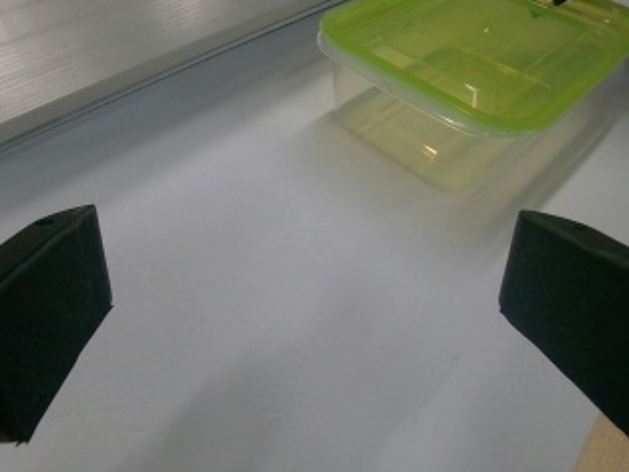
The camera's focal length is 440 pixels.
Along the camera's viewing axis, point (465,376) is sixteen centimetres out.
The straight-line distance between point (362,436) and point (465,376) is four centimetres.
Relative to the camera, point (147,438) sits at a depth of thirteen centimetres.
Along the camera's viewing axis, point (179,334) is fifteen centimetres out.
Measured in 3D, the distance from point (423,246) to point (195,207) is ten centimetres.
